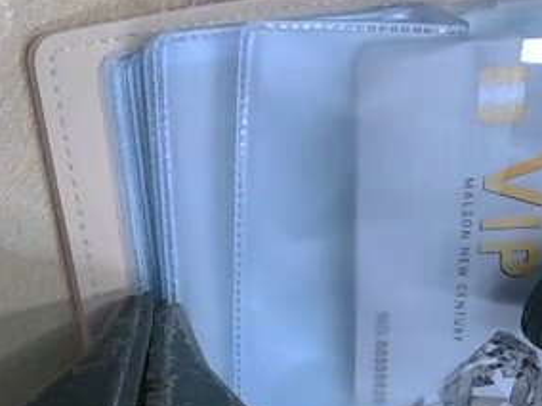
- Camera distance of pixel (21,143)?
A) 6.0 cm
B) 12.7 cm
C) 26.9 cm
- B
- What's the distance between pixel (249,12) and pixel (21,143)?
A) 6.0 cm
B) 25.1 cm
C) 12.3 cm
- A
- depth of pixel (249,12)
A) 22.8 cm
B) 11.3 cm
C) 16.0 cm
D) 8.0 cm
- C
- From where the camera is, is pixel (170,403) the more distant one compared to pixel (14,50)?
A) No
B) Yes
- A
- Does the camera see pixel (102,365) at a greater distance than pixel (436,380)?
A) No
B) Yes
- A
